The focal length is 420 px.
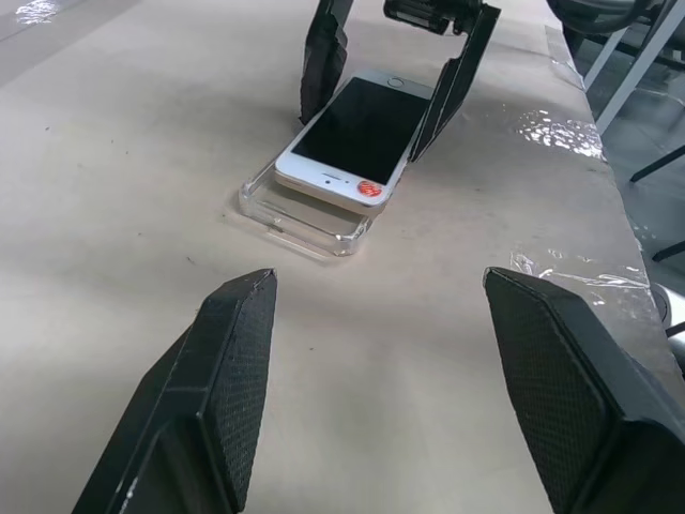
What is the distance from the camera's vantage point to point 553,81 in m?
0.331

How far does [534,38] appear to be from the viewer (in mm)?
391

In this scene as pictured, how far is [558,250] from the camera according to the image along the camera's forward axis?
0.198 meters

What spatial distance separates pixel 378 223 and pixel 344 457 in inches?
4.16

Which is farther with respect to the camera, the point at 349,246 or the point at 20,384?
the point at 349,246

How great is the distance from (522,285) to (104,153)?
0.198 meters

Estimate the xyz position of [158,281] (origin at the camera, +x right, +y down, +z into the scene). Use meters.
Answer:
(-0.068, 0.008, 0.156)

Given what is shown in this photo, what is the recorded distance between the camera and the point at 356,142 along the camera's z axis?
0.696ft

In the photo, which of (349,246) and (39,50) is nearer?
(349,246)

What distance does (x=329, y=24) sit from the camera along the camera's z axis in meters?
0.206

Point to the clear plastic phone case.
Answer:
(305,215)

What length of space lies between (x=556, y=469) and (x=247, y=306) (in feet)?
0.197

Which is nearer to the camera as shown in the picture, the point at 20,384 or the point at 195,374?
the point at 195,374

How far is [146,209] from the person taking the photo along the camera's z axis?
18.1cm

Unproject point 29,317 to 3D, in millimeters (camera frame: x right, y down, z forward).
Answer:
(-103, 19, 136)

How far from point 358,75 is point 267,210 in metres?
0.120

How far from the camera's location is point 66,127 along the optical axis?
0.688 ft

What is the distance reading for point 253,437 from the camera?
0.080m
